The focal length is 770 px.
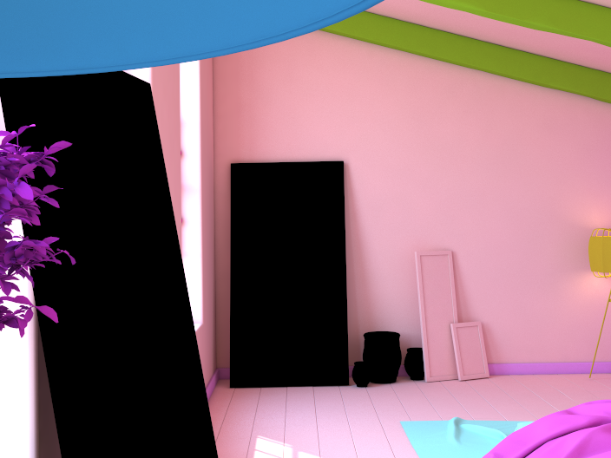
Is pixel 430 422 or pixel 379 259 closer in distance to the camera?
pixel 430 422

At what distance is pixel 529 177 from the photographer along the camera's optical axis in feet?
25.9

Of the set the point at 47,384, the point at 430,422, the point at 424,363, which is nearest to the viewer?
the point at 47,384

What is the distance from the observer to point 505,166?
25.9 feet

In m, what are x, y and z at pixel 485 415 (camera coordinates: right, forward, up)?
(1.46, 6.30, -1.51)

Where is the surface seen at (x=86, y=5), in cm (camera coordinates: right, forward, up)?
(-13, 46, 13)

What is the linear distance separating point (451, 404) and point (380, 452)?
153cm

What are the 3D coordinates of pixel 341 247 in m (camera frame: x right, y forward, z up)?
(0.36, 7.67, -0.18)

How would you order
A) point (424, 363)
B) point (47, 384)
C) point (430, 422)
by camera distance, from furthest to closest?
point (424, 363) → point (430, 422) → point (47, 384)

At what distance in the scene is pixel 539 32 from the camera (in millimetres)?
7045

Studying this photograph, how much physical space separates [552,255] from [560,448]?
3.90 meters

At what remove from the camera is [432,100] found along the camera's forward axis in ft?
25.8

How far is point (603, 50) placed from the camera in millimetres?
7112

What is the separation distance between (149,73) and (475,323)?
15.2ft

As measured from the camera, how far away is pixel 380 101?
7.87m

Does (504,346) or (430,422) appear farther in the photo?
(504,346)

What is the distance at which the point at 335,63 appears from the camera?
786cm

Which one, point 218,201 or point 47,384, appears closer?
point 47,384

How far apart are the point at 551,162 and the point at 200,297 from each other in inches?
151

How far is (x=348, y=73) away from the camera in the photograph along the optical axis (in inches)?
309

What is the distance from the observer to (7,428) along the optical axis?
96.5 inches

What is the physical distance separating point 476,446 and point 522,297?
2.80 meters

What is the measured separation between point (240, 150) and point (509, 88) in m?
2.84
